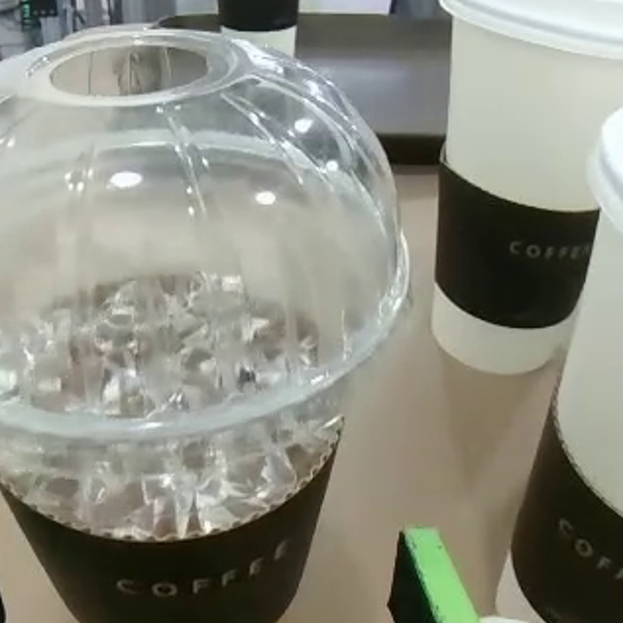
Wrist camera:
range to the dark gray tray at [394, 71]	593 millimetres
